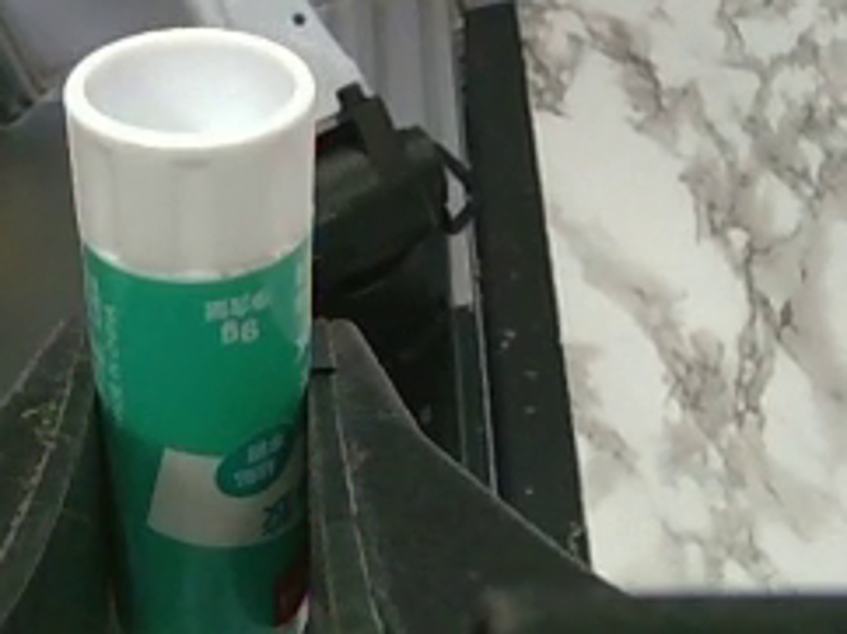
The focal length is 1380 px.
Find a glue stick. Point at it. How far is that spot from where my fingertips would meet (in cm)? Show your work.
Where the fingertips would meet: at (219, 347), depth ≈ 14.9 cm
Glue stick: at (190, 120), depth ≈ 10.5 cm
Ahead = object depth - fingertip depth = 10.5 - 14.9 = -4.4 cm
Right of the fingertips ≈ 0.0 cm
Down from the fingertips ≈ -2.3 cm
Distance = √(ahead² + right² + down²) = √((-4.4)² + 0.0² + (-2.3)²) = 5.0 cm
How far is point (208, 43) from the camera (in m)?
0.111
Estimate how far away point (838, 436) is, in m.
0.570
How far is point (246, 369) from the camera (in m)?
0.113
